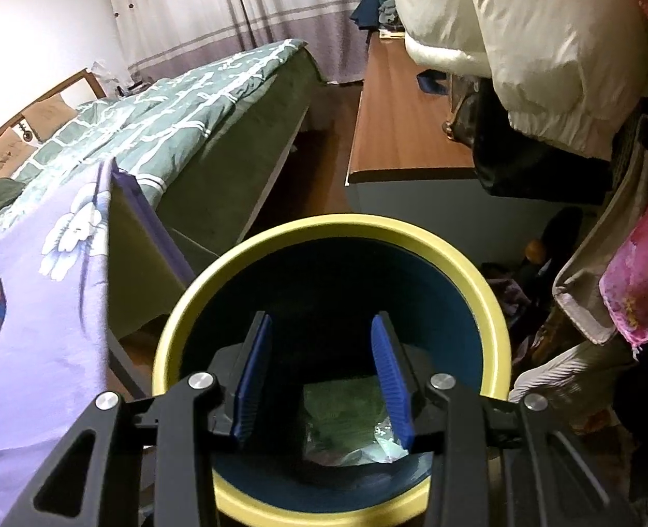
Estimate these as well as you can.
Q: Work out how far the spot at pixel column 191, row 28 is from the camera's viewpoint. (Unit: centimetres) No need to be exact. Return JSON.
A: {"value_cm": 221}
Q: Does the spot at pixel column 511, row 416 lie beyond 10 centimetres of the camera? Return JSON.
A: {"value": false}
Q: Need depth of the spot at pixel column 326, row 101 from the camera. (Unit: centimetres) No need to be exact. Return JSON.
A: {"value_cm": 232}
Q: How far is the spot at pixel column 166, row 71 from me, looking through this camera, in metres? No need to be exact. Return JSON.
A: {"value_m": 2.53}
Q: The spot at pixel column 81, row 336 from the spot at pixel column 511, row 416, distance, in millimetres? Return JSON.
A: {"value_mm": 232}
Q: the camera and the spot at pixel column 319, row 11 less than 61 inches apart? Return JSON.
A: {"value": false}
